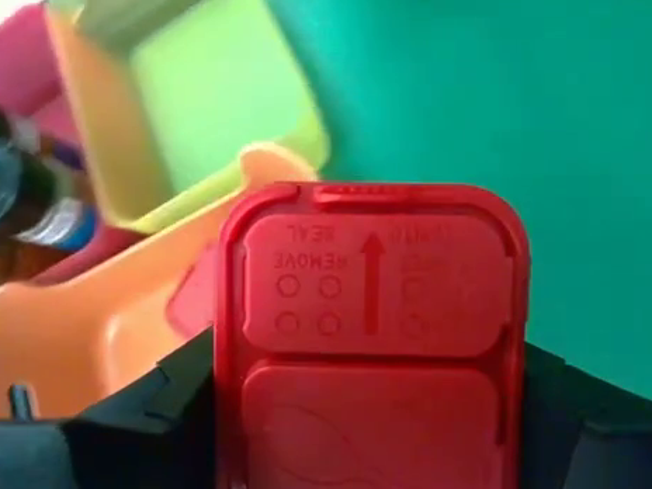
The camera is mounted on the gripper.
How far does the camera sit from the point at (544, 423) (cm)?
Estimated at 6.6 cm.
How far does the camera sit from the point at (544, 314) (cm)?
Estimated at 23.2 cm.
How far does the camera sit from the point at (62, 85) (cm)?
Estimated at 34.5 cm.
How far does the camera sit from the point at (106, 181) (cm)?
Estimated at 24.3 cm.
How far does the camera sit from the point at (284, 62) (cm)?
Estimated at 30.0 cm.
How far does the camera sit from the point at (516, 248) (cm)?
Estimated at 6.6 cm.
